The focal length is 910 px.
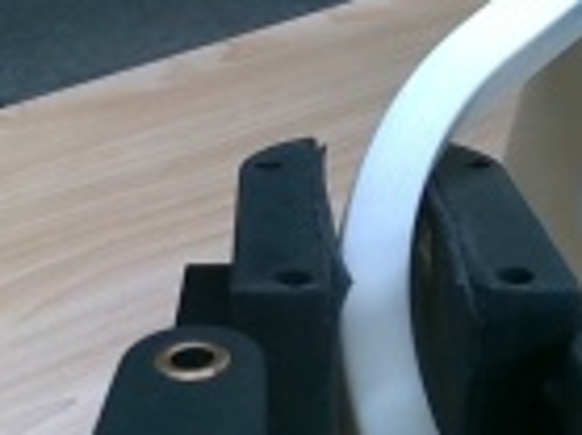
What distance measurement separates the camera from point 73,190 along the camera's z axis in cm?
45.4

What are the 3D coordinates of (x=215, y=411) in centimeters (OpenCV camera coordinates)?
(-0.5, 1.4, 6.6)

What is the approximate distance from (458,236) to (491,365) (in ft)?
0.045

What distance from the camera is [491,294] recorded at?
0.077 meters

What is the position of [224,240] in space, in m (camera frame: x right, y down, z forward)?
(-0.033, 0.011, 0.442)

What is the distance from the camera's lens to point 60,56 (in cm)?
139.0

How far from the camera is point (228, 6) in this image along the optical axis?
4.891 ft

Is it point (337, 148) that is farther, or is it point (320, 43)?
point (320, 43)

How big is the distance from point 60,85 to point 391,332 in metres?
1.332

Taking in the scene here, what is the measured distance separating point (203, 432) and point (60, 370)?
348 millimetres

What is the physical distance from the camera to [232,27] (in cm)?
145.8

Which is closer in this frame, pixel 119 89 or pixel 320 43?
pixel 119 89

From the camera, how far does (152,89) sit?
1.642 feet

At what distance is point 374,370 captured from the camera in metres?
0.086

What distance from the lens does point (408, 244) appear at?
9.2 cm

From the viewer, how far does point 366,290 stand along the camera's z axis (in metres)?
0.090

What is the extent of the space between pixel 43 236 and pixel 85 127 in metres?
0.072

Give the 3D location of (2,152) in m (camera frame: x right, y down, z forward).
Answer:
(-0.149, -0.034, 0.465)

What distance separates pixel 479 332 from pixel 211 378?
0.023m
